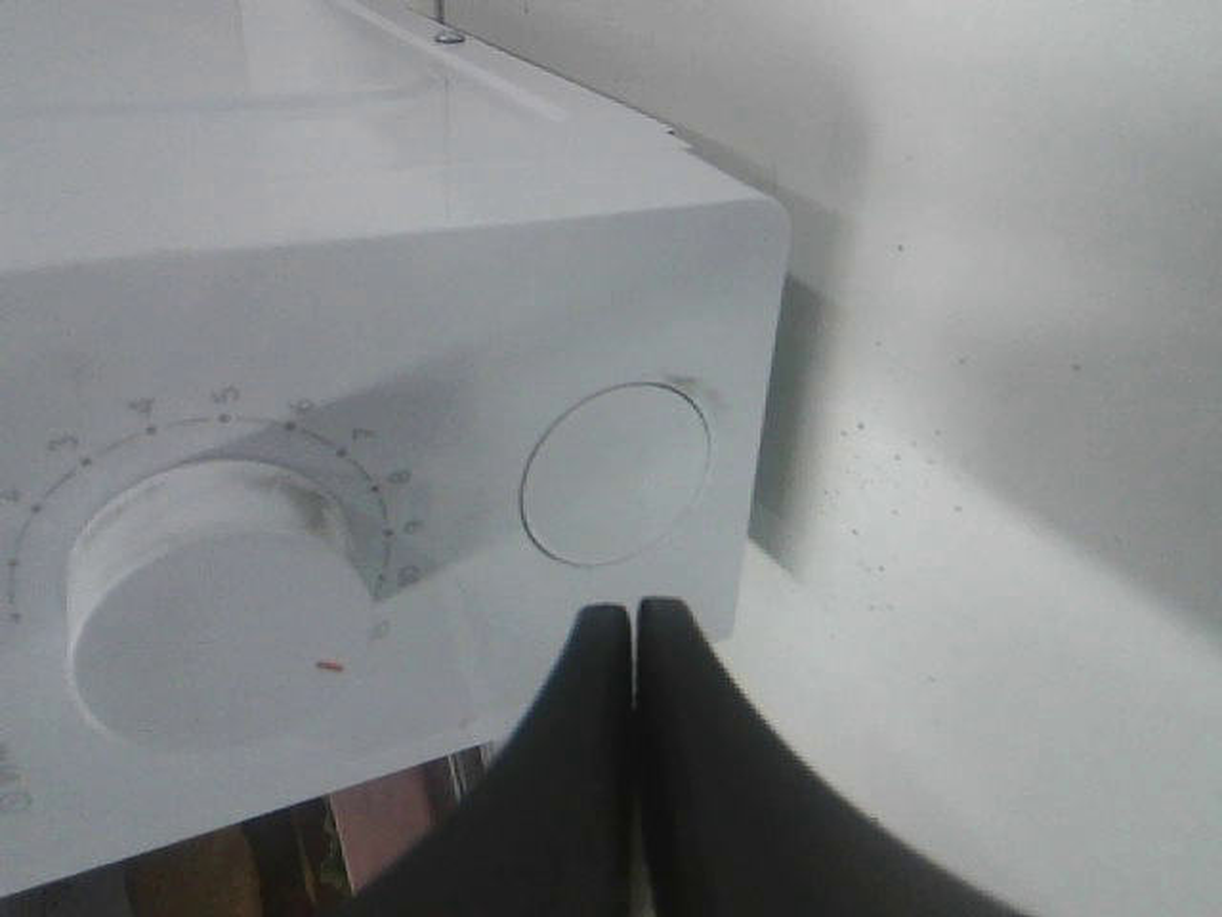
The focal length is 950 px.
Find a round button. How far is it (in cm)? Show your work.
Location: (615, 474)
Edges: (532, 537), (698, 408)
Span in pixels = √((698 - 532)² + (537 - 408)²) = 210 px
Physical span ≈ 3.5 cm
Distance from the camera = focal length · physical span / span in pixels = 950 · 3.5 / 210 = 15.8 cm
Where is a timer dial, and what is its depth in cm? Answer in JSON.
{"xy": [201, 604], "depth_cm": 11.7}
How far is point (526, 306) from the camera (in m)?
0.136
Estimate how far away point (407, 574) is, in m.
0.148
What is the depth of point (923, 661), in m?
0.168
